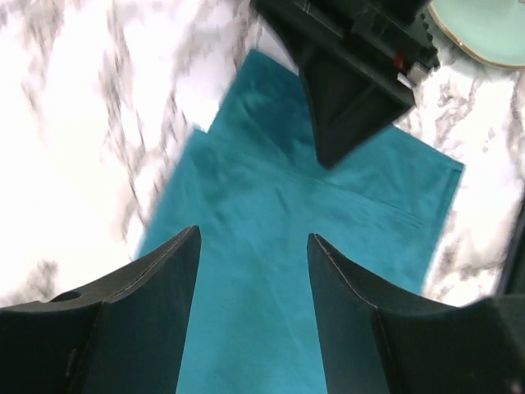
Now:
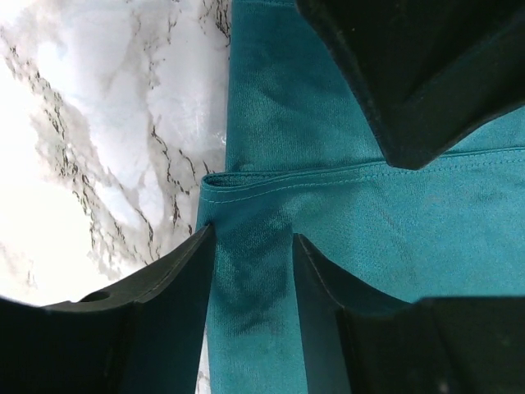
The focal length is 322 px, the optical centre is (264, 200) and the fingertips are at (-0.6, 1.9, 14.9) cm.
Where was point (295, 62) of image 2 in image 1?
[267, 99]
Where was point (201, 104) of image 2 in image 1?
[206, 96]
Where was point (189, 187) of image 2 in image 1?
[179, 137]
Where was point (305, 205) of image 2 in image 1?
[242, 174]
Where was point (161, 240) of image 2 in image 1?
[147, 159]
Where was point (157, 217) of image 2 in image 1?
[151, 145]
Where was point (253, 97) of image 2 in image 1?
[237, 106]
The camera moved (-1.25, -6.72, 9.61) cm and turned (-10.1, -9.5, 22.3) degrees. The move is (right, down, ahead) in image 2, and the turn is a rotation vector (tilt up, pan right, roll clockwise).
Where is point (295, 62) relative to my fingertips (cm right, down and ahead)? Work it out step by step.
In image 1: (267, 99)
Lens distortion: small
Without the rotation = (267, 99) rotated by (10.1, 9.5, -22.3) degrees = (268, 29)
Shift in y = 29 - 62 = -33 px
Pixels from centre = 29 - 200 = -171 px
Depth = (focal length · move down - pixels from centre · move ahead) / shift = (322 · (-6.72) - (-171) · 9.61) / (-33) = (-2163.84 - (-1643.31)) / (-33) = -520.53 / (-33) = 15.8 cm
Right of the camera = (x - centre x) · depth / focal length = (295 - 264) · 15.8 / 322 = 1.5 cm
Down from the camera = (y - centre y) · depth / focal length = (62 - 200) · 15.8 / 322 = -6.8 cm
From the fingertips = (right, down, depth) - fingertips = (1.5, -6.8, 15.8) - (-0.6, 1.9, 14.9) = (2.1, -8.7, 0.9) cm
Is that point where the fingertips would close? no
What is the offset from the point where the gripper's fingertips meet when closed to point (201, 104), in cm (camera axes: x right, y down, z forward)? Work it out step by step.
In image 1: (206, 96)
Lens distortion: small
Without the rotation = (206, 96) rotated by (10.1, 9.5, -22.3) degrees = (209, 56)
Shift in y = 56 - 104 = -48 px
Pixels from centre = 56 - 200 = -144 px
Depth = (focal length · move down - pixels from centre · move ahead) / shift = (322 · (-6.72) - (-144) · 9.61) / (-48) = (-2163.84 - (-1383.84)) / (-48) = -780 / (-48) = 16.2 cm
Right of the camera = (x - centre x) · depth / focal length = (201 - 264) · 16.2 / 322 = -3.2 cm
Down from the camera = (y - centre y) · depth / focal length = (104 - 200) · 16.2 / 322 = -4.8 cm
From the fingertips = (right, down, depth) - fingertips = (-3.2, -4.8, 16.2) - (-0.6, 1.9, 14.9) = (-2.6, -6.7, 1.3) cm
Is that point where the fingertips would close? no
